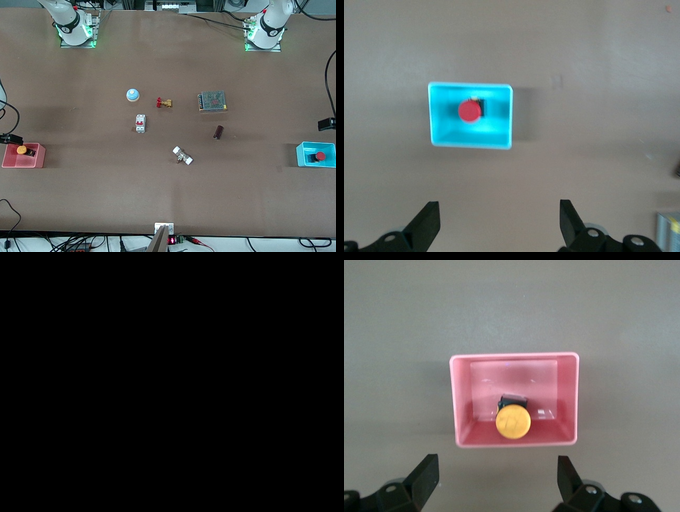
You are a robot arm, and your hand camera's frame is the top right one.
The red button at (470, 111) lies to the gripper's left.
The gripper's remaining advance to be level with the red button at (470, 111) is 180 mm.
